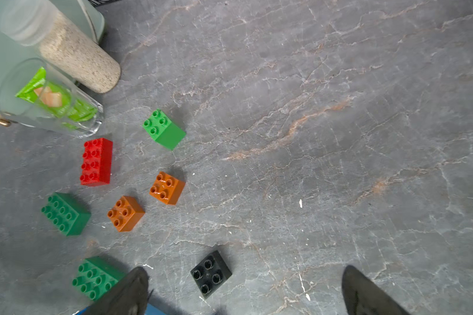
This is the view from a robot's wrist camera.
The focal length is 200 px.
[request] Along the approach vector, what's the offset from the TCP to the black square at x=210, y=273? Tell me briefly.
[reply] It's 8.0 cm.
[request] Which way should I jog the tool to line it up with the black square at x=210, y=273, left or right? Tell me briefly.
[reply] I'm going with left.
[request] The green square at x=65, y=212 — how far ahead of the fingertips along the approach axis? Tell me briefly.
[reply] Something like 15.5 cm.
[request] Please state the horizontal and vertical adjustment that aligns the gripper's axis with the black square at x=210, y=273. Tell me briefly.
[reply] Shift 3.9 cm to the left and 10.9 cm down.
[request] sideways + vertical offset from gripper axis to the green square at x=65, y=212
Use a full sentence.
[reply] Move the gripper 25.4 cm to the left and 9.4 cm down.
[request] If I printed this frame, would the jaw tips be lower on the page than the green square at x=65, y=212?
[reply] Yes.
